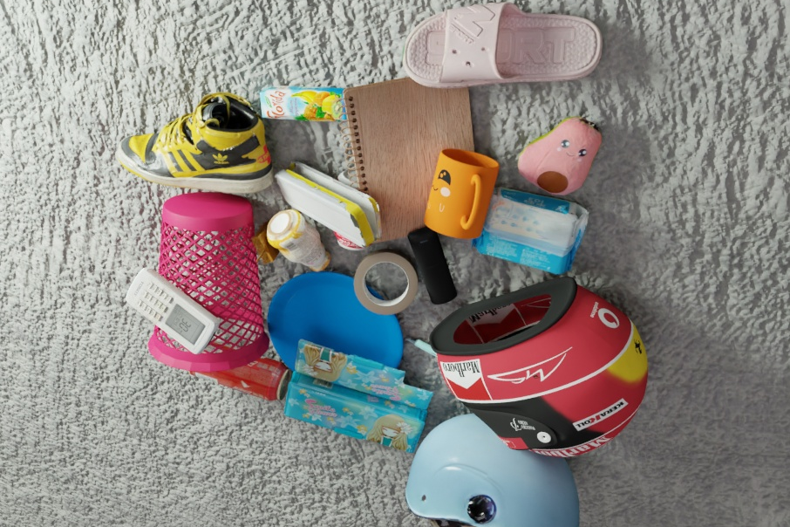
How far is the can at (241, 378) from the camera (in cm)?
133.1
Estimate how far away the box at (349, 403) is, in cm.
127.7
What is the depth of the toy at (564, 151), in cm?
101.5
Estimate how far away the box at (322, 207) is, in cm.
108.8
